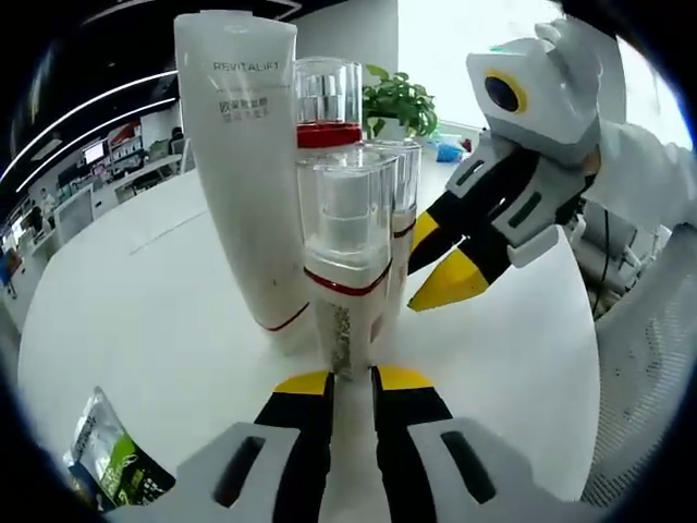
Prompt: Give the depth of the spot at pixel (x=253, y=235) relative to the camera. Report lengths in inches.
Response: 3.5

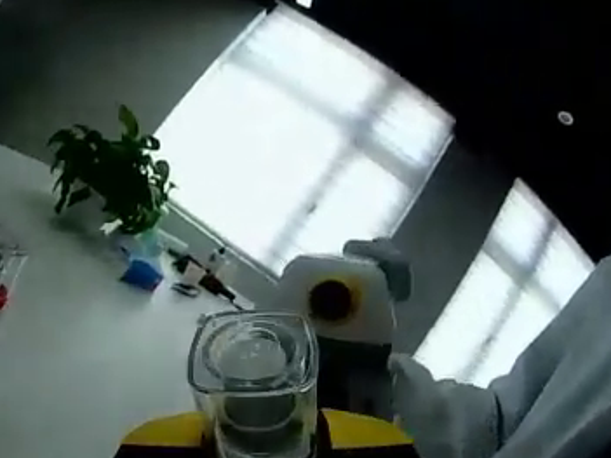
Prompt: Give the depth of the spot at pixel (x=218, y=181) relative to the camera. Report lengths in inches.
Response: 98.9

